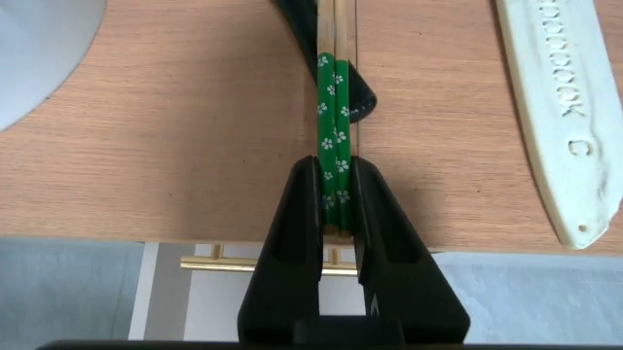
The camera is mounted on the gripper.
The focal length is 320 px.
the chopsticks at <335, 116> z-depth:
13.5 cm
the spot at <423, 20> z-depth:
16.4 cm
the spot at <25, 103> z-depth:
14.4 cm
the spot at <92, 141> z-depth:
15.0 cm
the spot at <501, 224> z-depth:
13.9 cm
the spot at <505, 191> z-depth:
14.3 cm
